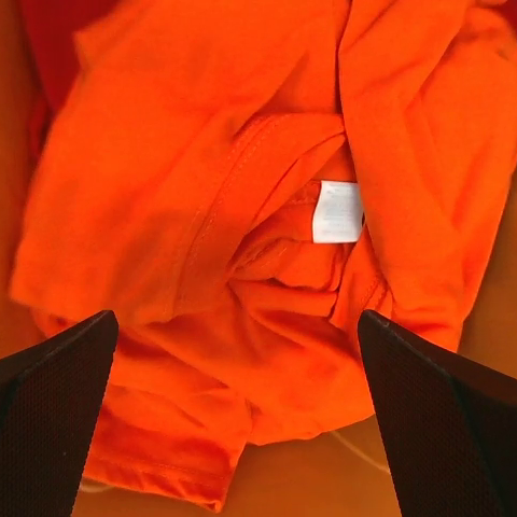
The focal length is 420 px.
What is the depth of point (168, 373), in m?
0.211
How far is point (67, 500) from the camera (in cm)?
10.6
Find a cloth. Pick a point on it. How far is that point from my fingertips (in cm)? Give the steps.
Where the fingertips would meet: at (236, 317), depth ≈ 14.9 cm
Cloth: at (208, 117), depth ≈ 16.6 cm
Ahead = object depth − fingertip depth = 16.6 − 14.9 = 1.7 cm
Right of the fingertips ≈ -1.1 cm
Down from the fingertips ≈ -7.6 cm
Total distance = √(ahead² + right² + down²) = √(1.7² + (-1.1)² + (-7.6)²) = 7.9 cm
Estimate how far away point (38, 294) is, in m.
0.173
